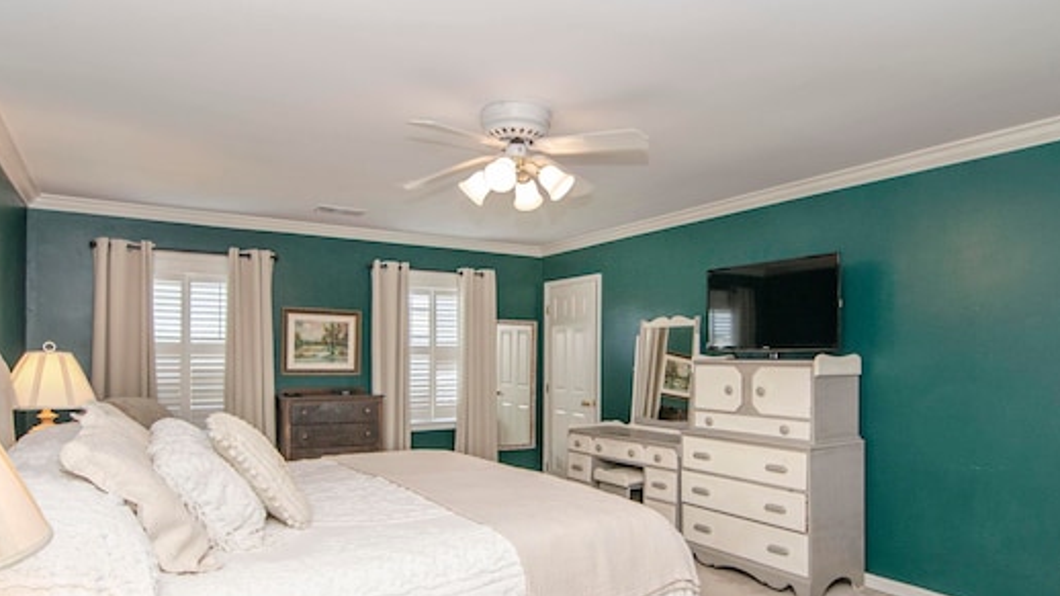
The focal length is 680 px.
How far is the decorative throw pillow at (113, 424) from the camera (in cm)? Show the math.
Edge pixels: (78, 420), (149, 431)
Real size ≈ 25.7 cm
Size in pixels = √((149 - 78)² + (431 - 420)²) = 72 px
Distance = focal length · real size / size in pixels = 680 · 25.7 / 72 = 242.7 cm
